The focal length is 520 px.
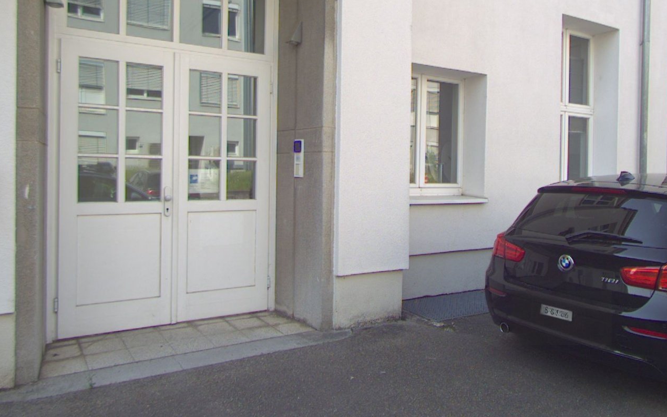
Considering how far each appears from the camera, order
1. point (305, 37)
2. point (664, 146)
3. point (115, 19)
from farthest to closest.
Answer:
1. point (664, 146)
2. point (305, 37)
3. point (115, 19)

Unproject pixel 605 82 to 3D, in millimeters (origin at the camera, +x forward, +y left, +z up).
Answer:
(7677, -4111, 1829)

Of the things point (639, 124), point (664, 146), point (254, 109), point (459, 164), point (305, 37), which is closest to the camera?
point (305, 37)

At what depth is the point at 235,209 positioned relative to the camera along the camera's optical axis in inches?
194

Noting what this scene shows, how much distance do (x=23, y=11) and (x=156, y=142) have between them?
1.39 m

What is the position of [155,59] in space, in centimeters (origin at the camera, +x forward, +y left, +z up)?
(440, 154, 123)

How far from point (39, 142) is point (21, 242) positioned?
80 cm

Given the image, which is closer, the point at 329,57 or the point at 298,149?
the point at 329,57

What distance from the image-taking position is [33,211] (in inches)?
149

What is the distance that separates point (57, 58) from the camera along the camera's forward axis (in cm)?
403

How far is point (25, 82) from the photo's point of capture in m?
3.27

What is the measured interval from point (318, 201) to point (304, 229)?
12.7 inches

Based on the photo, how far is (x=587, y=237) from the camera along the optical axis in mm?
3427

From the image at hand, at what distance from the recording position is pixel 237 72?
482cm

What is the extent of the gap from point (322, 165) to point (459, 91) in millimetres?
2774

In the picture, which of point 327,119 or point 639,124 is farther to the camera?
point 639,124

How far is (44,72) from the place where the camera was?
3977 millimetres

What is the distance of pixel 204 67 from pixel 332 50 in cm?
118

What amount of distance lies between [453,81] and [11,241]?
506 cm

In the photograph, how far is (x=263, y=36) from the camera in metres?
4.95

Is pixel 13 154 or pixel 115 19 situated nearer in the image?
pixel 13 154

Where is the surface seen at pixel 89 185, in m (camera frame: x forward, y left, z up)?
(7.88, 3.71, 0.33)

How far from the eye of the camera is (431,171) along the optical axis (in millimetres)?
7029
